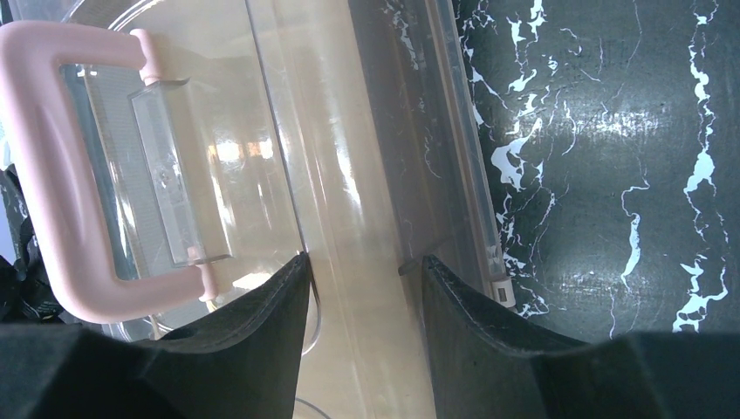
can u tell if the pink-cream handle at pixel <35, 175> is left or right of gripper
Tell me briefly.
Answer:
The pink-cream handle at pixel <35, 175>? left.
How far ahead of the fingertips is the pink-cream handle at pixel <35, 175>, measured along the gripper's pointing direction? Tell me briefly.
Answer:
1.2 inches more.
